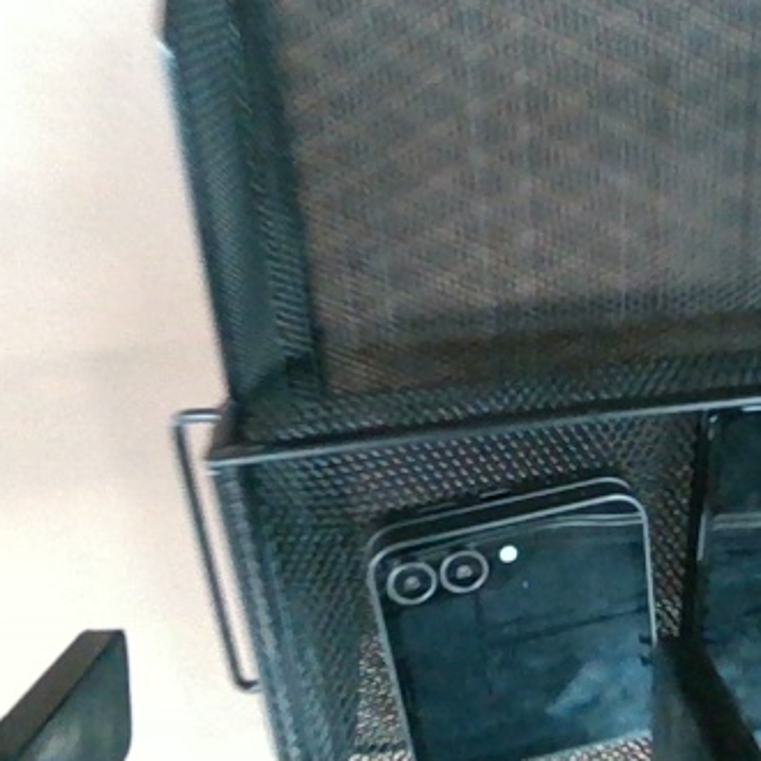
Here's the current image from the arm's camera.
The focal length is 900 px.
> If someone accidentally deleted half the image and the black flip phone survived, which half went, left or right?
left
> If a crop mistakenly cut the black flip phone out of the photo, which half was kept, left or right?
left
